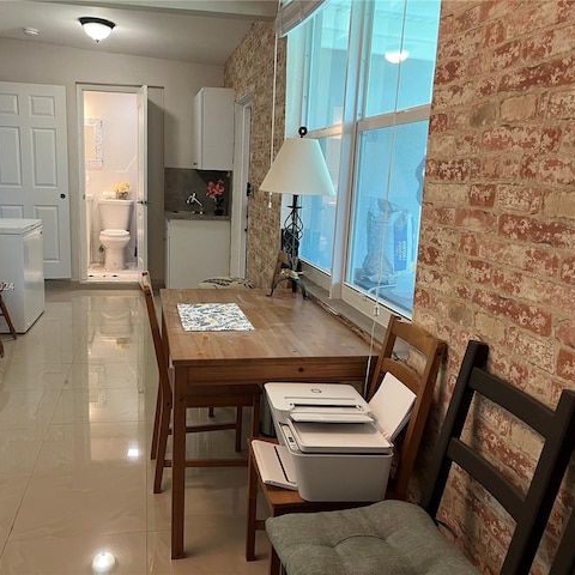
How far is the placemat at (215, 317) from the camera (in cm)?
246.9
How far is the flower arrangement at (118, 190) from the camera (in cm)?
727.3
